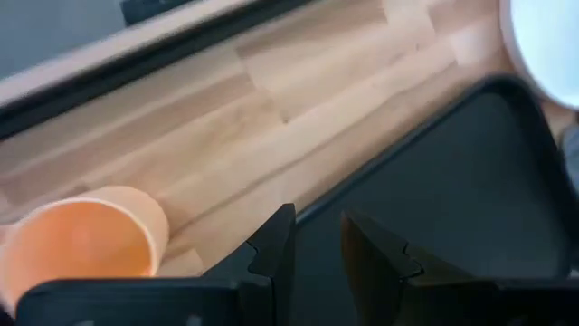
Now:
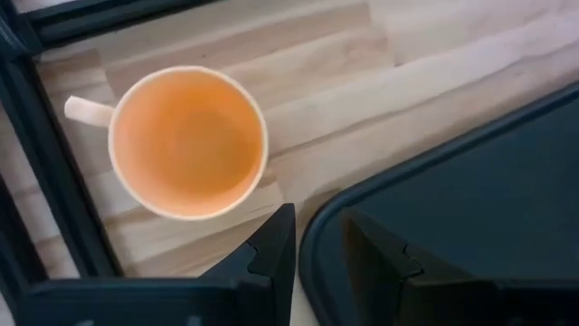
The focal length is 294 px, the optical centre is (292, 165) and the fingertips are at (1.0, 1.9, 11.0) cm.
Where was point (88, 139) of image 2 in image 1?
out of view
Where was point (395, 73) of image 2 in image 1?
[287, 129]
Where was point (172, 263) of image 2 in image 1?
out of view
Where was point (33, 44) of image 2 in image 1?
out of view
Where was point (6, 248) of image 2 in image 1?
out of view
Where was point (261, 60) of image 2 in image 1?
[154, 143]
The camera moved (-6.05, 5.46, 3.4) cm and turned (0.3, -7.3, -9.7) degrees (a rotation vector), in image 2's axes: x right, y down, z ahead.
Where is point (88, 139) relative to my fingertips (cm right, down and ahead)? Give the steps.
Same point in image 1: out of view, so can't triangulate
Estimated depth ≈ 23.9 cm
Right of the camera ≈ -16.8 cm
Down from the camera ≈ -2.2 cm
From the fingertips = (right, down, depth) - fingertips = (-16.8, -2.2, 23.9) - (1.0, 1.9, 11.0) = (-17.8, -4.1, 12.9) cm
Would the fingertips close on that exact spot? no
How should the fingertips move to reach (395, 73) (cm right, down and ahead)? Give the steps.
Same point in image 1: (287, 129)
Lens distortion: small
Corrected for the turn = (287, 129) rotated by (-0.3, 7.3, 9.7) degrees = (330, 133)
Parallax in x = 330 - 395 = -65 px
Pixels from centre = 330 - 292 = 38 px
Depth = (focal length * move right - pixels from centre * move ahead) / parallax = (294 * (-6.05) - 38 * 3.4) / (-65) = (-1778.7 - 129.2) / (-65) = -1907.9 / (-65) = 29.4 cm
Right of the camera = (x - centre x) * depth / focal length = (395 - 292) * 29.4 / 294 = 10.3 cm
Down from the camera = (y - centre y) * depth / focal length = (73 - 165) * 29.4 / 294 = -9.2 cm
From the fingertips = (right, down, depth) - fingertips = (10.3, -9.2, 29.4) - (1.0, 1.9, 11.0) = (9.3, -11.1, 18.4) cm
Would the fingertips close on that exact spot? no
